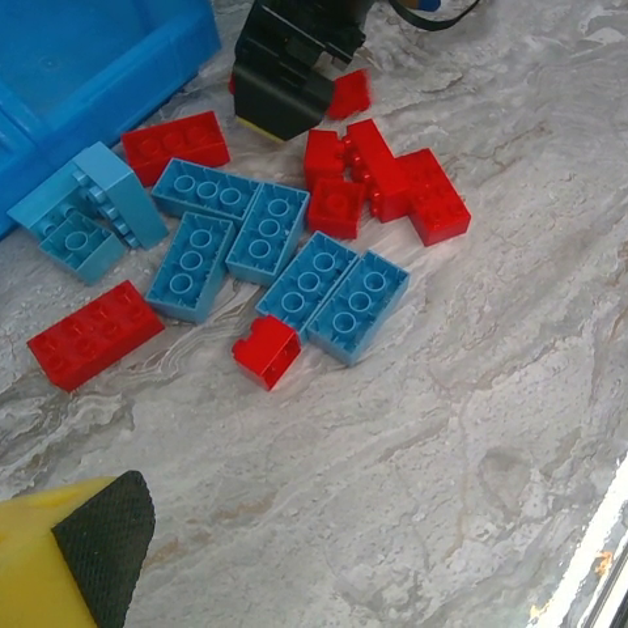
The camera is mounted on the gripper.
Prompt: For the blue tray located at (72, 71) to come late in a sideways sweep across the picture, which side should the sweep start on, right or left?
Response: right

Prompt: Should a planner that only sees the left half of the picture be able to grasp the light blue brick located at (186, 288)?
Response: yes

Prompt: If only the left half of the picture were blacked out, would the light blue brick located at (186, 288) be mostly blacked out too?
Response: yes

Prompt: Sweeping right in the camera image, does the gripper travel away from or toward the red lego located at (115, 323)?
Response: away from

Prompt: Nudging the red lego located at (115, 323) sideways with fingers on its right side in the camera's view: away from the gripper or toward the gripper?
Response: away from the gripper

